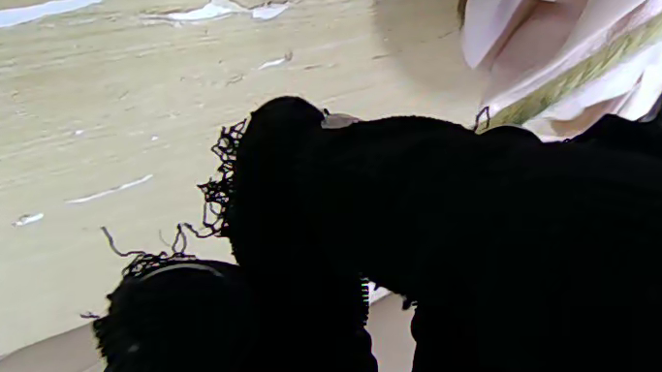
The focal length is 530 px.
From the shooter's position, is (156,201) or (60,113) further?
(156,201)

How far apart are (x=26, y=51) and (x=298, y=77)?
0.356 feet

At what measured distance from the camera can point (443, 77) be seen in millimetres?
318

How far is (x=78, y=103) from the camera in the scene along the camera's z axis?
228 mm

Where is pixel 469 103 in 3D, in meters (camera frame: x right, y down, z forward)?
(0.100, -0.059, 0.366)

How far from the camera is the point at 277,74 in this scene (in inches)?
10.03

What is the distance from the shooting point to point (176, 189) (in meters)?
0.327

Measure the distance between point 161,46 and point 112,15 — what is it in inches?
0.95

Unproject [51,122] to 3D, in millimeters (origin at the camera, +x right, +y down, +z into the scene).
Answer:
(-107, -26, 234)

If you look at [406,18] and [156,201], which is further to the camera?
[156,201]

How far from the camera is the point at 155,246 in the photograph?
39.7 centimetres

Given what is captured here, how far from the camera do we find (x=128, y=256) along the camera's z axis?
1.291ft

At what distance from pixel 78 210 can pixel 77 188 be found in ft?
0.087

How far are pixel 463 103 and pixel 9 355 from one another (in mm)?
420

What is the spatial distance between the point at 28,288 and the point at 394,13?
0.968 ft

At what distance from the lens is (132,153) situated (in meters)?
0.275

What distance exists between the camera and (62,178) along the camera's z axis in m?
0.276

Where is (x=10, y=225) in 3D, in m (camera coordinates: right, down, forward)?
(-0.154, 0.018, 0.297)

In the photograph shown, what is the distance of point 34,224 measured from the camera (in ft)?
1.005

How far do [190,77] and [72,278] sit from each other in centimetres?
21.9
